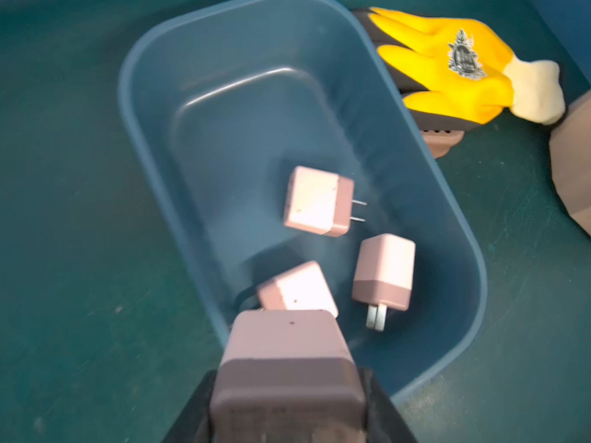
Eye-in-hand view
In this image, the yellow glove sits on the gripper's right.
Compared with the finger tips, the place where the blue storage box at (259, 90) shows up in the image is higher.
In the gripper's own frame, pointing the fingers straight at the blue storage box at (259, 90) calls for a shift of 2.4cm left and 5.5cm up.
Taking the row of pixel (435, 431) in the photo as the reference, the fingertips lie above it.
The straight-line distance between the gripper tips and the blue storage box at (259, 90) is 19.7cm.
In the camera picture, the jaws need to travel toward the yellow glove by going up.
